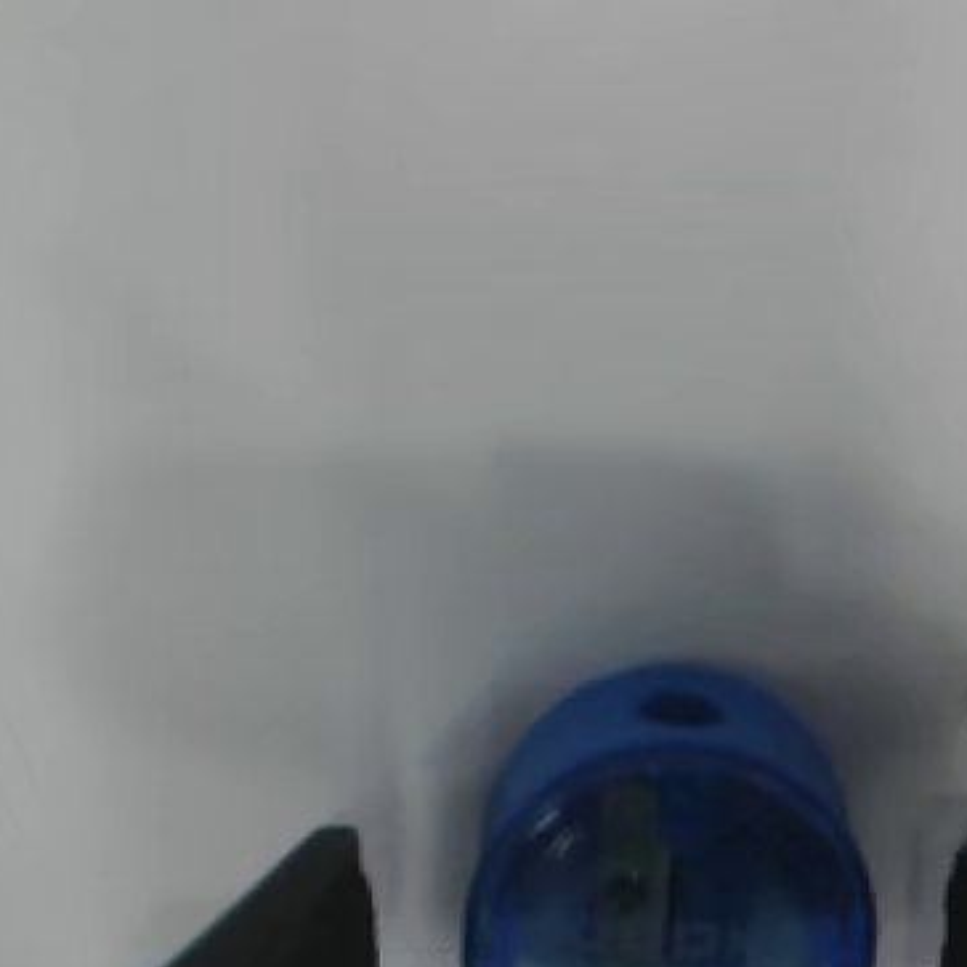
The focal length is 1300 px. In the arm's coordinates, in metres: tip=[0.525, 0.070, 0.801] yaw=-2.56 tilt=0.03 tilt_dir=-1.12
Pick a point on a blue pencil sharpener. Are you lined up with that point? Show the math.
Blue pencil sharpener: at (670, 955)
Spot straight below the gripper: (655, 861)
Error right in the picture ≈ 0.001 m
Error up in the picture ≈ -0.003 m
Picture right, in the arm's axes = (cos(yaw), sin(yaw)) = (cos(-2.56), sin(-2.56)) = (-0.836, -0.549)
Picture up, in the arm's axes = (-sin(yaw), cos(yaw)) = (0.549, -0.836)
Move = error right × picture right + error up × picture up = 0.001 × (-0.836, -0.549) + (-0.003) × (0.549, -0.836) = (-0.002, 0.002) m
Target = tip + move = (0.525, 0.070) + (-0.002, 0.002) = (0.523, 0.072) m
Distance to move = √((-0.002)² + 0.002²) = 0.003 m
Lined up (within 0.02 m)? 0.003 < 0.02, so yes
